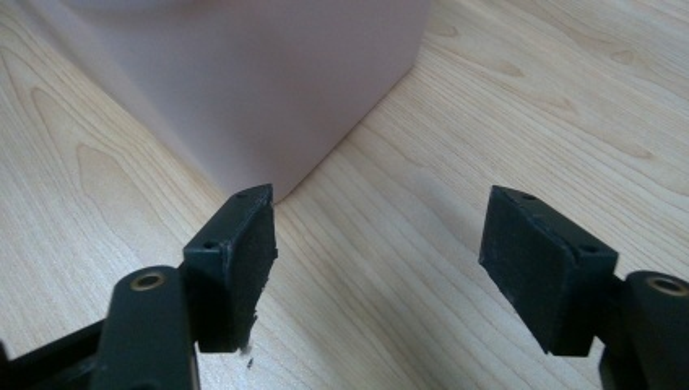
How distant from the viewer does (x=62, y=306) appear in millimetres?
166

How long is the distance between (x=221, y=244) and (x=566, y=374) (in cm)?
16.0

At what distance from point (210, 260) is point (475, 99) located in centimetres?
19.0

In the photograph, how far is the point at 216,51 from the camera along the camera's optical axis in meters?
0.09

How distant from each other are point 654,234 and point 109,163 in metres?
0.29

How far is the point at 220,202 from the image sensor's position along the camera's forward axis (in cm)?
18.7

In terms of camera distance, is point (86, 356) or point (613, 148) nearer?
point (86, 356)

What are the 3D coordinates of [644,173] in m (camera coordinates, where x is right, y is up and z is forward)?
(0.163, 0.012, 0.190)

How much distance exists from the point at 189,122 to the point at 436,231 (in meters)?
0.12

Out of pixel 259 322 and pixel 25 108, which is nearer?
pixel 259 322

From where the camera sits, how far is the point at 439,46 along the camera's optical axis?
0.754 feet

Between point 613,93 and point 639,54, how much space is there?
4.1cm

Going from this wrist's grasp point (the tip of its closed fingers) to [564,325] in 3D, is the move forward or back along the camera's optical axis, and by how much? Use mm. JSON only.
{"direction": "back", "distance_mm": 41}

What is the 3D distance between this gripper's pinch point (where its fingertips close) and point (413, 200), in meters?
0.08

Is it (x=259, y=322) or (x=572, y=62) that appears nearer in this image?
(x=259, y=322)

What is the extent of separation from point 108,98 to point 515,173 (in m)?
0.25

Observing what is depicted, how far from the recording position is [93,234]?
0.594 ft

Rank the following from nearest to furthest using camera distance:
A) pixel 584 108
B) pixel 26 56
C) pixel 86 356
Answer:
pixel 86 356
pixel 584 108
pixel 26 56

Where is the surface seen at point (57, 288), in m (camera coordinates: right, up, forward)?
(-0.139, -0.046, 0.170)

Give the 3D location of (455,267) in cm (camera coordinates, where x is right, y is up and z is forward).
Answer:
(5.4, -3.5, 17.1)

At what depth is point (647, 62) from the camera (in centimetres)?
22.2

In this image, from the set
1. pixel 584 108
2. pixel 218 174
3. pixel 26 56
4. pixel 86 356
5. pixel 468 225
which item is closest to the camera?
pixel 86 356

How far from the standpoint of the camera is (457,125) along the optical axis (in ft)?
0.67

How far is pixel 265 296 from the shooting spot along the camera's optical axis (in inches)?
6.54

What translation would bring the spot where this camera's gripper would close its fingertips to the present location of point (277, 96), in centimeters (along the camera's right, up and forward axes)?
(-3.3, 4.2, 1.7)

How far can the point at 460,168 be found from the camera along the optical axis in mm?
193

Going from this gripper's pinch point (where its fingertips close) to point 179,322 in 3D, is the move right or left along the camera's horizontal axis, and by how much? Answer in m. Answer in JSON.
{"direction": "left", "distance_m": 0.035}
